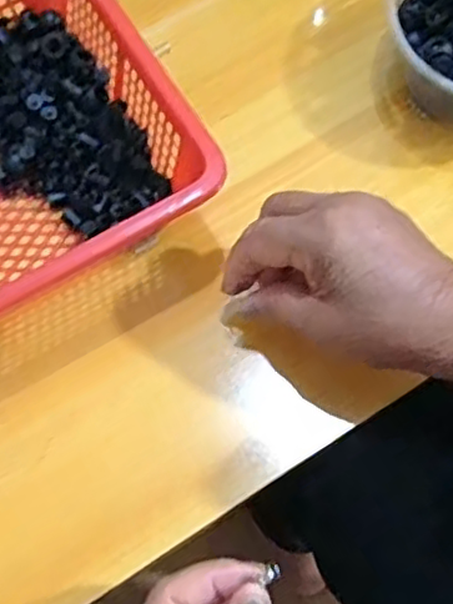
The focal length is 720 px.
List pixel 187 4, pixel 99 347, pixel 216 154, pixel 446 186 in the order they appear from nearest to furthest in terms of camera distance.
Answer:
pixel 216 154 → pixel 99 347 → pixel 446 186 → pixel 187 4

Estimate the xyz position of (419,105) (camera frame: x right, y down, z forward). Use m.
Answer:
(0.123, -0.125, 0.461)

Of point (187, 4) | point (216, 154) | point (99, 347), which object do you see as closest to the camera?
point (216, 154)

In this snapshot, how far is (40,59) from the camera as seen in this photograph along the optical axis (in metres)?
0.444

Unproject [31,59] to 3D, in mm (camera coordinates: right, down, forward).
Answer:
(-119, -148, 446)

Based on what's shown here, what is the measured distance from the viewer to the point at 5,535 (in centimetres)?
37.1

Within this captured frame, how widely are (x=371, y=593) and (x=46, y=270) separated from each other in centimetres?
27.1

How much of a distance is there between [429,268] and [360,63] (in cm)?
20.1

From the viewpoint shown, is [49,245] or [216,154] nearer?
[216,154]

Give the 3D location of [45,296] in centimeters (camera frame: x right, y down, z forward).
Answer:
(-10.7, -0.3, 42.5)

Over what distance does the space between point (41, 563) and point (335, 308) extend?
0.199m

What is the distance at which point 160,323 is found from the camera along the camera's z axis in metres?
0.416

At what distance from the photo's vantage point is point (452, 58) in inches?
16.02

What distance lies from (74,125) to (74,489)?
0.213 metres

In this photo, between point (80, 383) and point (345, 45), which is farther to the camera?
point (345, 45)

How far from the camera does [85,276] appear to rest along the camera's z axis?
1.401 feet

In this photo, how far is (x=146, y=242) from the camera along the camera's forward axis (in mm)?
435

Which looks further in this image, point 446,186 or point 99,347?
point 446,186

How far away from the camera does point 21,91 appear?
0.449 metres

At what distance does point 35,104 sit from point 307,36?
0.604 feet

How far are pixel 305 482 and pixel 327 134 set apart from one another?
219 mm

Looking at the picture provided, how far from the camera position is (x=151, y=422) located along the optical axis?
39.2 cm

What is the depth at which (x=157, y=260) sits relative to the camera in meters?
0.431
